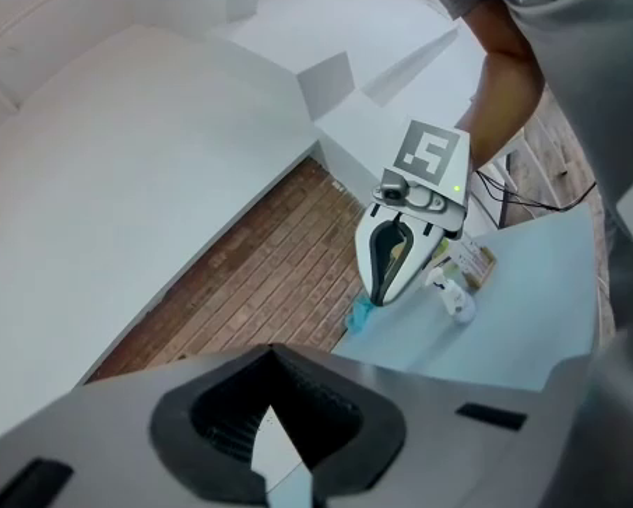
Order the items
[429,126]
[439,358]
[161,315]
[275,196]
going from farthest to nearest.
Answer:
[275,196], [161,315], [439,358], [429,126]

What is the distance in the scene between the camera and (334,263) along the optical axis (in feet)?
3.120

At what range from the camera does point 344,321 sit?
92.2 centimetres

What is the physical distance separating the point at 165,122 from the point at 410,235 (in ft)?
3.319

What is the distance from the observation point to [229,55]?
666mm

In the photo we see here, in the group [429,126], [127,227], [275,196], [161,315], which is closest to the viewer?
[429,126]

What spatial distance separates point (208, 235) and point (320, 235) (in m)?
0.486

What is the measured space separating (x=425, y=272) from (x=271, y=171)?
2.183 feet

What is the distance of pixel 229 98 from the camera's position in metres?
0.774

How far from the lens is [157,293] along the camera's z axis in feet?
1.864

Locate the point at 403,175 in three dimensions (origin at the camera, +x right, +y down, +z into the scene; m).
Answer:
(0.089, -0.077, 0.205)

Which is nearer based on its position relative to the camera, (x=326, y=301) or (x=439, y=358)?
(x=439, y=358)

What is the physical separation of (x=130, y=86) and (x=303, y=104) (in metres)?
0.912

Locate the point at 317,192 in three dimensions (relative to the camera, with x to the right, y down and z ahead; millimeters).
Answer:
(12, -292, 983)

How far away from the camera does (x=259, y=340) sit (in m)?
0.789

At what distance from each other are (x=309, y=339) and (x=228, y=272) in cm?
43.8

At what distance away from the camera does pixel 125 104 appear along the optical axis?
0.598 meters

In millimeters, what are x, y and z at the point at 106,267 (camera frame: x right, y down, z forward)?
(-716, 58, 507)

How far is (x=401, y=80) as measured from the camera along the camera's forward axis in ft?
4.050

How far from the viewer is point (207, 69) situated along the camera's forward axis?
765 millimetres

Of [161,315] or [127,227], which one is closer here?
[127,227]

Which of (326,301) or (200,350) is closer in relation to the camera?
(200,350)

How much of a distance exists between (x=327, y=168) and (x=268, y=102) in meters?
0.424
